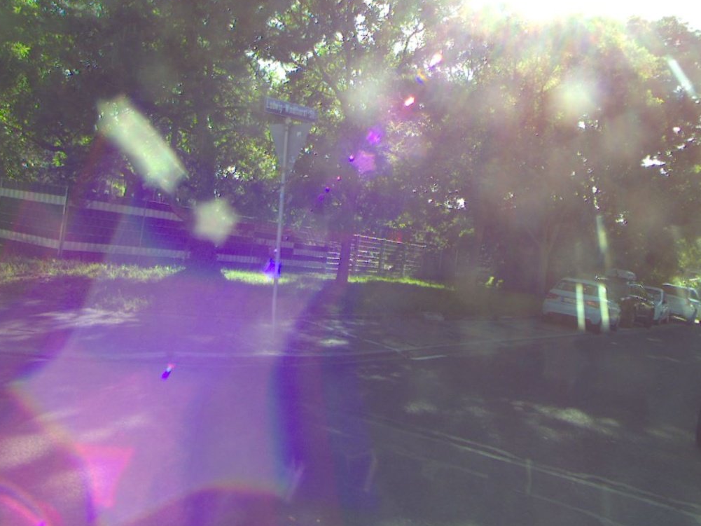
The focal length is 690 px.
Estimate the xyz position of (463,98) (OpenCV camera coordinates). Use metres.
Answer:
(2.46, -3.50, 15.35)

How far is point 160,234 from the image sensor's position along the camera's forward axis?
60.3 feet

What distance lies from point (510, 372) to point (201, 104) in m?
6.61

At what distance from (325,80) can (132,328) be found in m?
9.53

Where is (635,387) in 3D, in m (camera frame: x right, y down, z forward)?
(4.31, 1.81, 11.03)

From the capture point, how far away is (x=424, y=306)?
1664 centimetres

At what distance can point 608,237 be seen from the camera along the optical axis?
1397 inches

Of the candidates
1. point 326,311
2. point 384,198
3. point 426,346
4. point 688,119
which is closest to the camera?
point 426,346

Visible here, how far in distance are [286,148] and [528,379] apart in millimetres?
4778

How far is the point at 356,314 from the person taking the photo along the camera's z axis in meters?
13.6

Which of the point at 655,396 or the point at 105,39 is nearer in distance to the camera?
the point at 655,396

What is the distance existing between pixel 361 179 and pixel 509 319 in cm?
560

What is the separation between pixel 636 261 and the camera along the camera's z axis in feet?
116

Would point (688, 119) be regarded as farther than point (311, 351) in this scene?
Yes

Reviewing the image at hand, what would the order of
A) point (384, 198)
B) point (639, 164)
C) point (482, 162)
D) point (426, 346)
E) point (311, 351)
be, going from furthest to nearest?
point (639, 164)
point (384, 198)
point (482, 162)
point (426, 346)
point (311, 351)

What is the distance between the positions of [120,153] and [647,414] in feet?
34.4

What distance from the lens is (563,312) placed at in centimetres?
2073

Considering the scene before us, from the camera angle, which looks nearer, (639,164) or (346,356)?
(346,356)

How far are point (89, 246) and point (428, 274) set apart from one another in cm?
2280

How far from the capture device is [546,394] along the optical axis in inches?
364

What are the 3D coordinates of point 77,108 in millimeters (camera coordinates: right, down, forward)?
(-4678, -2533, 11377)

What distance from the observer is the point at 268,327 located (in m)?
10.6

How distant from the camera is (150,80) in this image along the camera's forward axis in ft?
35.1
